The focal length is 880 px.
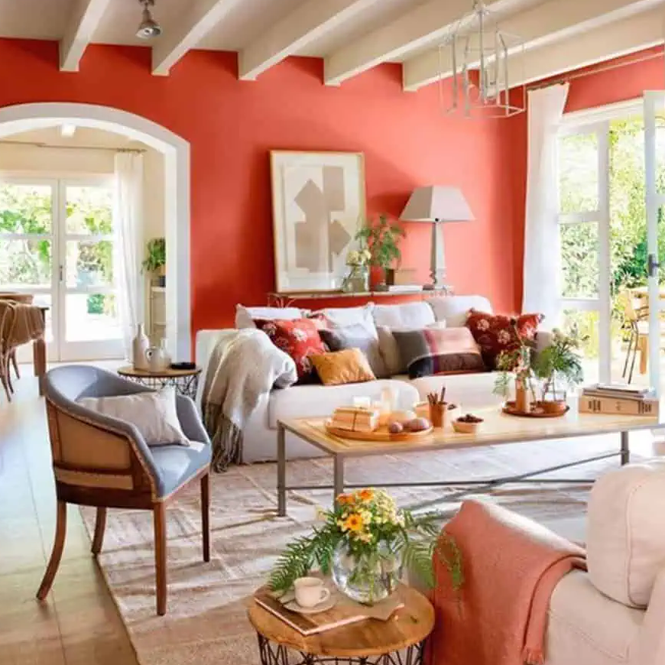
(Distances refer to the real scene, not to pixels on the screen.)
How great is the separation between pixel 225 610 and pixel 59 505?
2.39 ft

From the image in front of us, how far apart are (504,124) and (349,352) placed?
331 centimetres

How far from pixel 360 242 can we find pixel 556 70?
202 cm

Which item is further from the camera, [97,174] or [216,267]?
[97,174]

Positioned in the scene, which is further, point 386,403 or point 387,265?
point 387,265

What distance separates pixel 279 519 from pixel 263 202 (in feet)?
11.7

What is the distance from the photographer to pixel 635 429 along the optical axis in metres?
4.00

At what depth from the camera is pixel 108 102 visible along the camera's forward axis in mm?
6561

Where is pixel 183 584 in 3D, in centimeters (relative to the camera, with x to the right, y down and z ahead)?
(-54, 92, 322)

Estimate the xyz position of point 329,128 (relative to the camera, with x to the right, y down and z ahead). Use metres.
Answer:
(-0.03, -1.66, 7.19)

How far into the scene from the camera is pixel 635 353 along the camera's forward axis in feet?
24.4

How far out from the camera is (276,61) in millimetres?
6288

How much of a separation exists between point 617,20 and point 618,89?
695mm

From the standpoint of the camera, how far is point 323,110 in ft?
23.5

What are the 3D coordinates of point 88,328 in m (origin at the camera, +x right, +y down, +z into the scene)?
(-3.01, -0.05, 10.88)

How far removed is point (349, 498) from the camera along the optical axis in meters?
1.94

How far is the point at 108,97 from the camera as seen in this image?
6.56 meters

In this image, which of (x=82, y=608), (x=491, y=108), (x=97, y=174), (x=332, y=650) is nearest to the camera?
(x=332, y=650)

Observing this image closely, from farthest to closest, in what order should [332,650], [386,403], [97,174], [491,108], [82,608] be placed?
[97,174], [491,108], [386,403], [82,608], [332,650]

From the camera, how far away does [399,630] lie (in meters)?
1.83

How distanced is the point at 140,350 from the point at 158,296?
5.53m

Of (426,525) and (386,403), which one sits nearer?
(426,525)

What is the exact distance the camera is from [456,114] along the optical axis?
25.2 ft
